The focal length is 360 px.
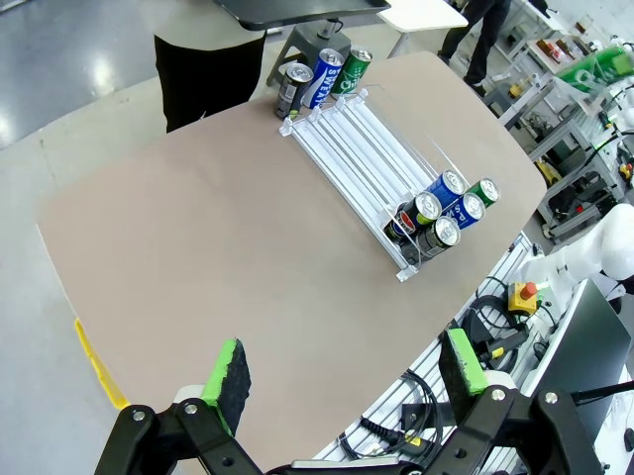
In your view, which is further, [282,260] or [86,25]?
[86,25]

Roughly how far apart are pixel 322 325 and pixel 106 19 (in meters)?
2.482

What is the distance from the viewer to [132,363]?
45.3cm

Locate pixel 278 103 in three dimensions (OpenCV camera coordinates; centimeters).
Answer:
(-7.4, -27.5, 67.3)

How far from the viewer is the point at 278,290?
56.9cm

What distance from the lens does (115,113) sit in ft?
5.106

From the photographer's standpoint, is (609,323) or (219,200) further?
(609,323)

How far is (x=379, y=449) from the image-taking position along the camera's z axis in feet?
2.118

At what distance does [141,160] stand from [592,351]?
1.318 meters

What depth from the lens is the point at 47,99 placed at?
144.6 cm

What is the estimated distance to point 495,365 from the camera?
2.558 feet

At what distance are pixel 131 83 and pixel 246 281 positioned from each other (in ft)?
5.569

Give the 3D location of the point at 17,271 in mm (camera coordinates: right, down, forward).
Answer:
(-1248, 122, 1123)

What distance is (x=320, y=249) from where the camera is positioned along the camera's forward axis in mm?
620

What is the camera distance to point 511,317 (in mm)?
880

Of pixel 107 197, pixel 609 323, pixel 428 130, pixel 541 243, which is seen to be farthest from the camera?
pixel 541 243

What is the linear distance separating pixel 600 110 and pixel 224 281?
2642mm

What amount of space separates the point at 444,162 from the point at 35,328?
5.044ft

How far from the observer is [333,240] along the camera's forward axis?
0.634 metres

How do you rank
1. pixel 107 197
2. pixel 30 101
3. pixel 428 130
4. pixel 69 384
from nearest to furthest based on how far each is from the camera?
pixel 107 197, pixel 428 130, pixel 69 384, pixel 30 101

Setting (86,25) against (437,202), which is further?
(86,25)

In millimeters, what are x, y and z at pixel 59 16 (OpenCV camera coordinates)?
(-1804, -1592, 1677)

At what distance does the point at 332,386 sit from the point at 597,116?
279.9 centimetres
